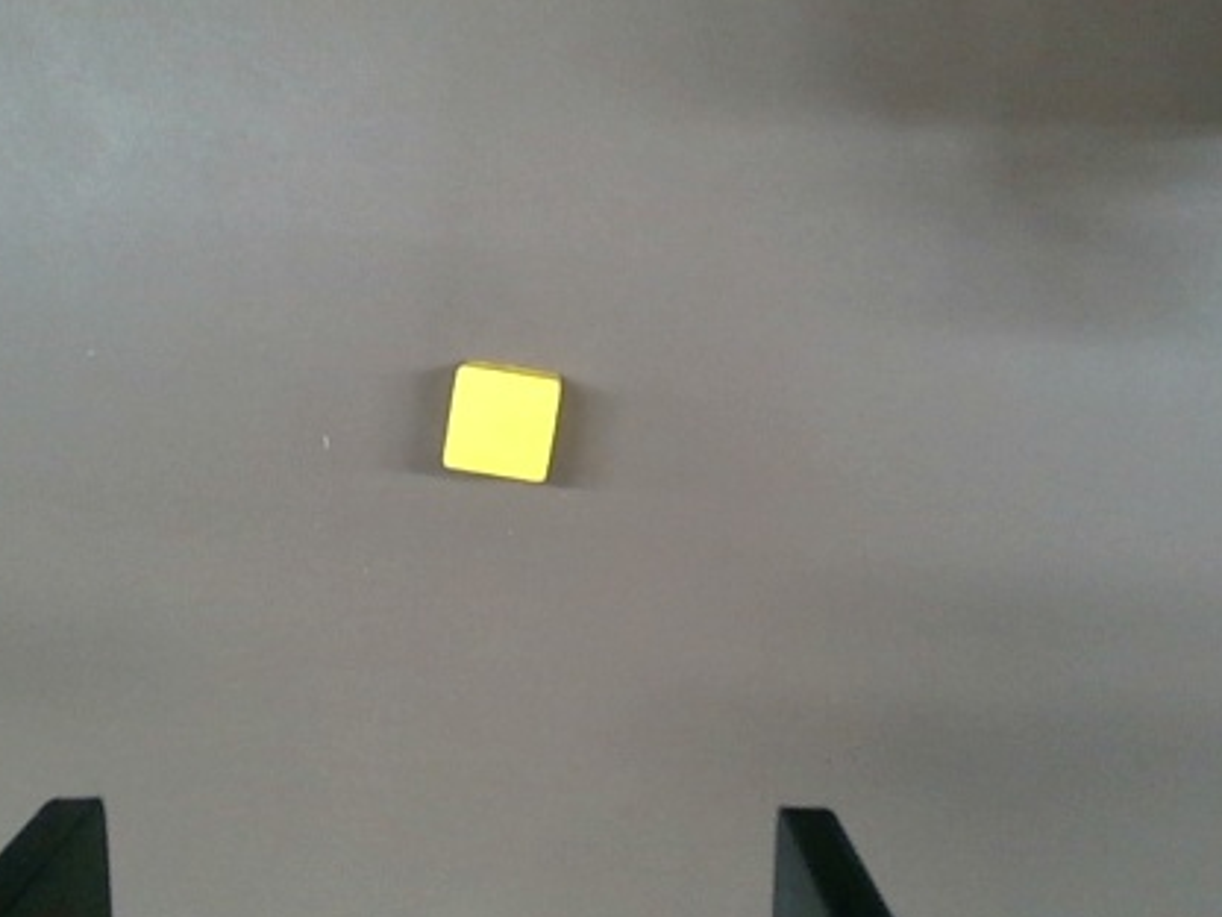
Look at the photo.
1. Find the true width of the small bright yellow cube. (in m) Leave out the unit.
0.049
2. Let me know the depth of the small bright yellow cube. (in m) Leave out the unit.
0.540
